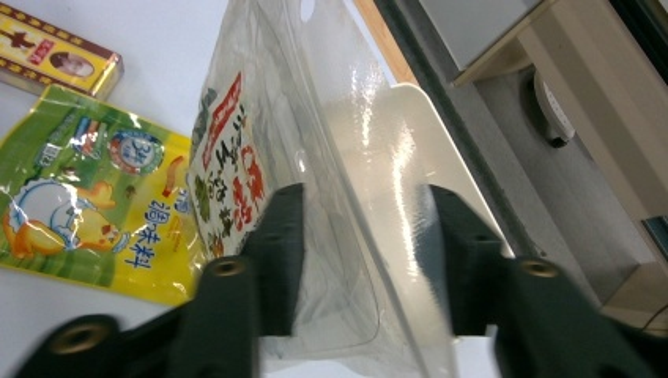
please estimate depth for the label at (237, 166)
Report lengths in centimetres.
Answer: The depth is 16.9 cm.
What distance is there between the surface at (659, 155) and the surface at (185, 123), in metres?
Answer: Approximately 1.375 m.
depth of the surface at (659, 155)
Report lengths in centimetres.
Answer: Approximately 106.2 cm.
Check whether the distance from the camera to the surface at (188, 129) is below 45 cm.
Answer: yes
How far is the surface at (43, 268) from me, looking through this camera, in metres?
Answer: 0.246 m or so.
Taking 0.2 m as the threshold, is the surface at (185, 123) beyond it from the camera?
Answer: yes
